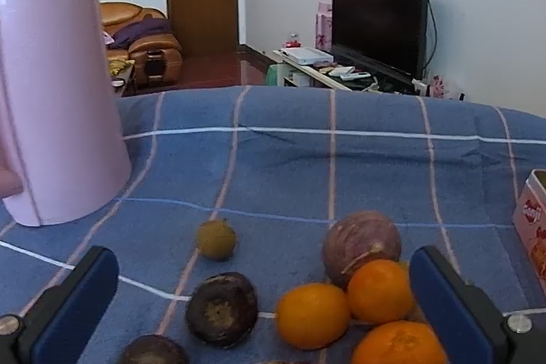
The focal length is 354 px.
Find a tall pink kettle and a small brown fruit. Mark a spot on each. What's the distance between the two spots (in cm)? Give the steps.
Tall pink kettle: pixel (42, 95), depth ≈ 22.3 cm
Small brown fruit: pixel (216, 239), depth ≈ 22.2 cm
Gap across the image ≈ 16.5 cm
Depth gap = 22.3 - 22.2 = 0.1 cm
Total distance = √(gap across the image² + depth gap²) = √(16.5² + 0.1²) = 16.5 cm
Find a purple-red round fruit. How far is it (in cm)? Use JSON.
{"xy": [362, 245], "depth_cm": 18.2}
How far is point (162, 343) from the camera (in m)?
0.15
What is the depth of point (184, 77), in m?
3.44
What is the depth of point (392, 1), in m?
1.50
